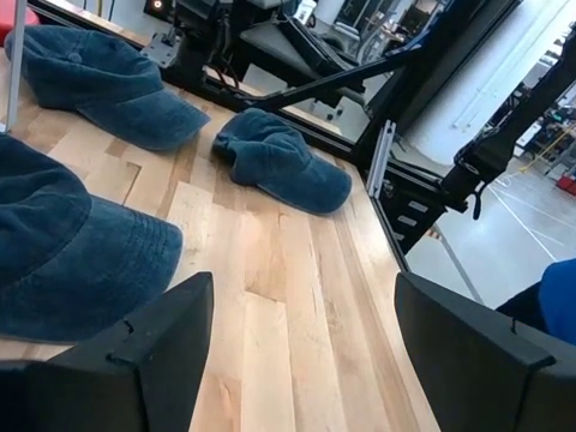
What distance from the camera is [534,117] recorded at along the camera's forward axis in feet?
2.364

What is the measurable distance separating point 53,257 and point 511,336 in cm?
26.5

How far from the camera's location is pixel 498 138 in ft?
2.532

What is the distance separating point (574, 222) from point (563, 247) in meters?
1.151

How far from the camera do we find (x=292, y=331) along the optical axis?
0.358 metres

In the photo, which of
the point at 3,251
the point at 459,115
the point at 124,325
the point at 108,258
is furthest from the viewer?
the point at 459,115

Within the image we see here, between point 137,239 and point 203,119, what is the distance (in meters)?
0.273

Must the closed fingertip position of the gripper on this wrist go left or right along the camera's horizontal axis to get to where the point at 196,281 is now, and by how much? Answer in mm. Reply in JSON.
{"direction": "left", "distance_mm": 28}

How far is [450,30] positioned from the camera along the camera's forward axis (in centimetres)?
65.3

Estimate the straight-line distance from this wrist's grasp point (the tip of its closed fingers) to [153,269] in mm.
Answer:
205

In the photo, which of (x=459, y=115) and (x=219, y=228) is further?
(x=459, y=115)

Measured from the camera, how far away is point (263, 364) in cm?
31.6

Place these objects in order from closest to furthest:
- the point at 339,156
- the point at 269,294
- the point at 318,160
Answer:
the point at 269,294
the point at 318,160
the point at 339,156

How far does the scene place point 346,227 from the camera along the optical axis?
568 millimetres

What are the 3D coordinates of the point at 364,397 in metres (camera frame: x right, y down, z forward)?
(0.066, 0.159, 0.339)

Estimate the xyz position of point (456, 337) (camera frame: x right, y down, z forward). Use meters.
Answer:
(0.033, 0.024, 0.078)

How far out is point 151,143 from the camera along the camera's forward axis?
0.475m

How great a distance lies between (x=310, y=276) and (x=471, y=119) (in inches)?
198.16

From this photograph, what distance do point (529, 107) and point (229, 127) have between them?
541 millimetres

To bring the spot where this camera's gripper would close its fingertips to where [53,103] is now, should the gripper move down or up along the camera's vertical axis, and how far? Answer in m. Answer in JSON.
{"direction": "up", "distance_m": 0.152}

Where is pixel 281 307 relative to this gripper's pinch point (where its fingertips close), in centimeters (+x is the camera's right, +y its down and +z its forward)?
(-1.2, 6.9, 26.7)

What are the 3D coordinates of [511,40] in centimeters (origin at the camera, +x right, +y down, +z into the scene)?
(245.5, -193.4, 436.7)

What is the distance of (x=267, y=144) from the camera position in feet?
1.698

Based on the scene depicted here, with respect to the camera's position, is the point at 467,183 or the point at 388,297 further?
the point at 467,183

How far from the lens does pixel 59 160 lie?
15.15 inches

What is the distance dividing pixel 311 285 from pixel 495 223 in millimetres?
4354
